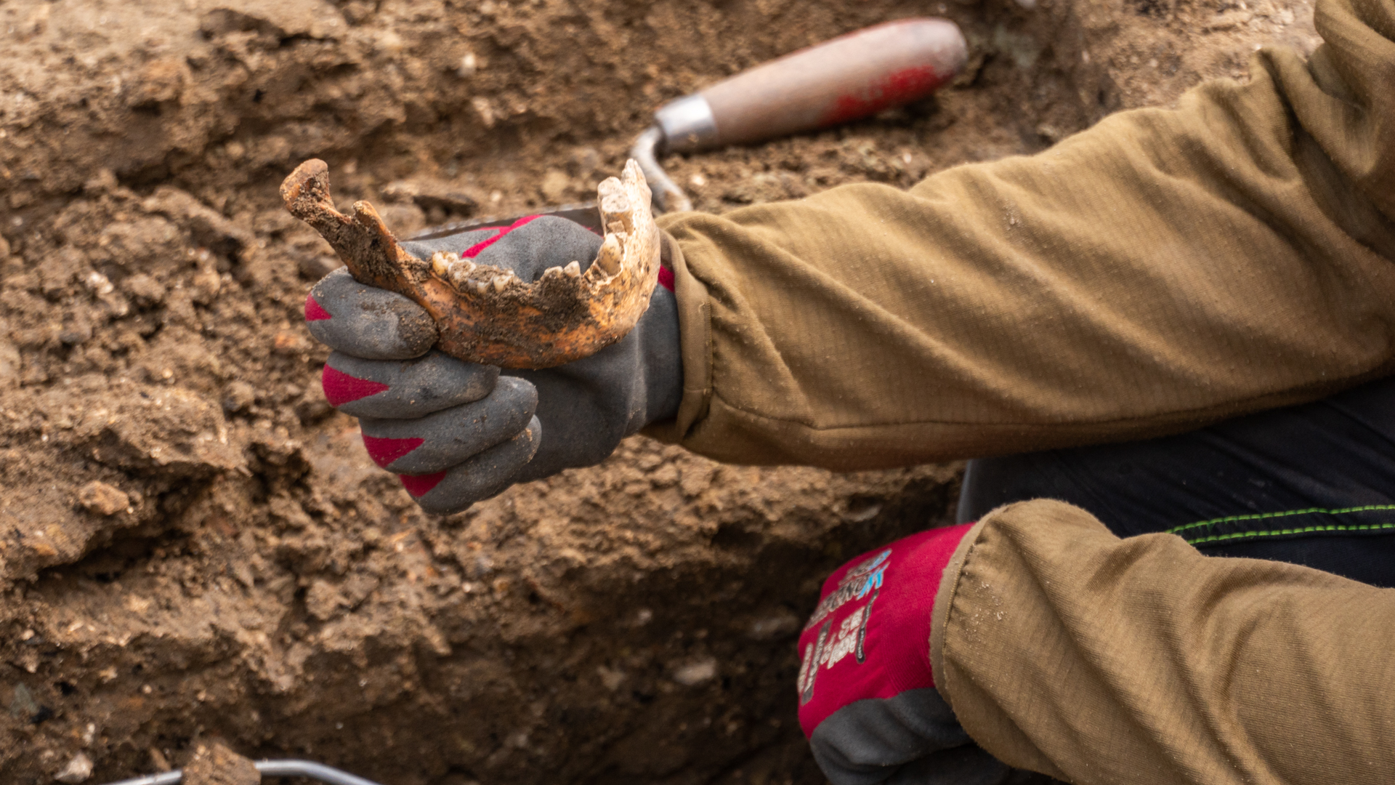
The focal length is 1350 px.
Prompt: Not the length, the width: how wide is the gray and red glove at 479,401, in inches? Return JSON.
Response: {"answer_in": 4.4}

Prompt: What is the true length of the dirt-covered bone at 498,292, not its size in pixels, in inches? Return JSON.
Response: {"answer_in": 4.5}

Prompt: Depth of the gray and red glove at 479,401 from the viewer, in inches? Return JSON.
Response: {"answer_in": 16.6}

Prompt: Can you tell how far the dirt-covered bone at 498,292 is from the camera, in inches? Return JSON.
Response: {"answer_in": 15.9}

